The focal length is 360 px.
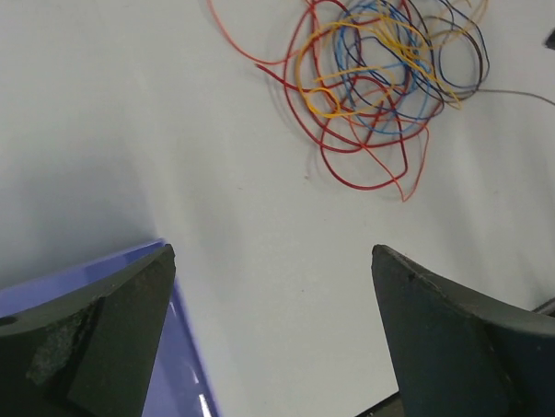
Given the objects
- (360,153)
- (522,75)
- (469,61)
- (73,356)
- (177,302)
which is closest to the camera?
(73,356)

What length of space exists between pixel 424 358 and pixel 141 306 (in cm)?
8.6

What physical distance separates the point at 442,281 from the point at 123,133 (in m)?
0.279

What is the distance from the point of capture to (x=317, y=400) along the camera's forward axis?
348mm

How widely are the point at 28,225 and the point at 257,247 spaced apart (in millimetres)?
186

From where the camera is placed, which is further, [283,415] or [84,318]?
[283,415]

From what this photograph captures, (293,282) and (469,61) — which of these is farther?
(469,61)

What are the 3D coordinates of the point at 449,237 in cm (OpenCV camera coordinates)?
(20.3, 3.5, 42.2)

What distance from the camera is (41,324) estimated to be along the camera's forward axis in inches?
2.84

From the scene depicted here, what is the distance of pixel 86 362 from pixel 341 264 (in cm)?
30.8

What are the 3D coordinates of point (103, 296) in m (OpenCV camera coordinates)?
(-0.045, 0.023, 0.092)

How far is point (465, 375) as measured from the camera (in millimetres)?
77

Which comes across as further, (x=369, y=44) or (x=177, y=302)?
(x=369, y=44)

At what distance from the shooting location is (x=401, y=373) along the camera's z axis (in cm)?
11.6

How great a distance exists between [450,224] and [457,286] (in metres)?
0.360

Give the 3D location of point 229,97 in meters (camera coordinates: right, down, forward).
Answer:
(-0.045, -0.104, 0.337)

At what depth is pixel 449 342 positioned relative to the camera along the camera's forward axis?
0.276ft

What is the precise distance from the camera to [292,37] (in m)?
0.365

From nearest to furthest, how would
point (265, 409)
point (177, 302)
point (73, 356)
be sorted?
point (73, 356) < point (177, 302) < point (265, 409)

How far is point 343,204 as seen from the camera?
37.3 centimetres

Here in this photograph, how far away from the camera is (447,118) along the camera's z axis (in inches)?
17.07

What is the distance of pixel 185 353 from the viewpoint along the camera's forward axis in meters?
0.301

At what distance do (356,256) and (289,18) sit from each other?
0.253m
